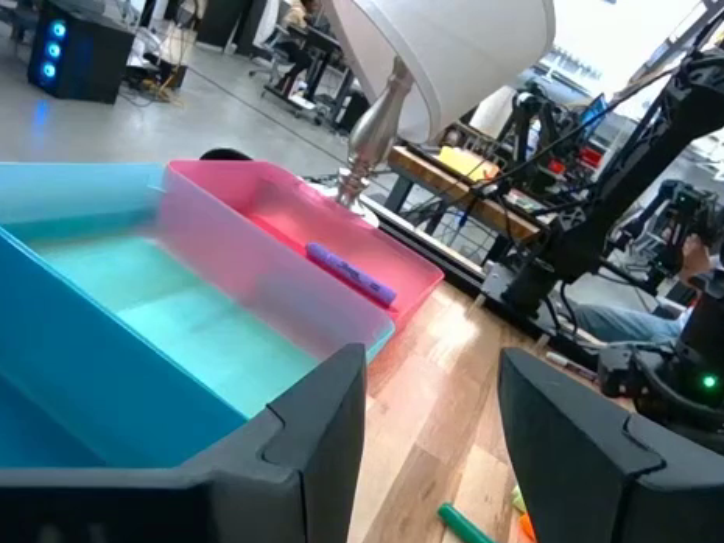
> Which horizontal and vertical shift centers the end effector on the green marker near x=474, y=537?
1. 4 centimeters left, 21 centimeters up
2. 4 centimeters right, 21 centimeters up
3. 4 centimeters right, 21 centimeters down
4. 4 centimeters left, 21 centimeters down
3.
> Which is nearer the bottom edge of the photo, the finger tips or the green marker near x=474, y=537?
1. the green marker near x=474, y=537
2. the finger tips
1.
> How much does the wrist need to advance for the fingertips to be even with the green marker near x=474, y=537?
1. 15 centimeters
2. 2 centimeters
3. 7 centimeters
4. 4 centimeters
1.
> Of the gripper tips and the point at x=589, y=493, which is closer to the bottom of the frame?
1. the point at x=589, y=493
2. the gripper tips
1.
